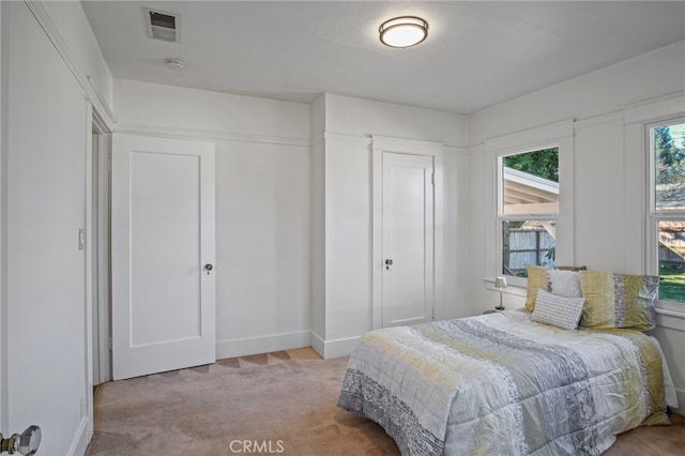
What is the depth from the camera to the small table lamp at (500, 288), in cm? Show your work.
Opposite edges: (501, 276), (501, 310)
Real size across the view ≈ 34.8 cm
Size in the image = 310 - 276 = 34 px
Focal length ≈ 370 px
Distance from the camera = focal length * real size / size in the image = 370 * 34.8 / 34 = 378.7 cm
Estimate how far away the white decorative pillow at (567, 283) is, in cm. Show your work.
Opposite edges: (548, 283), (580, 283)
Real size across the view ≈ 26.0 cm
Size in the image = 580 - 548 = 32 px
Distance from the camera = focal length * real size / size in the image = 370 * 26.0 / 32 = 300.6 cm
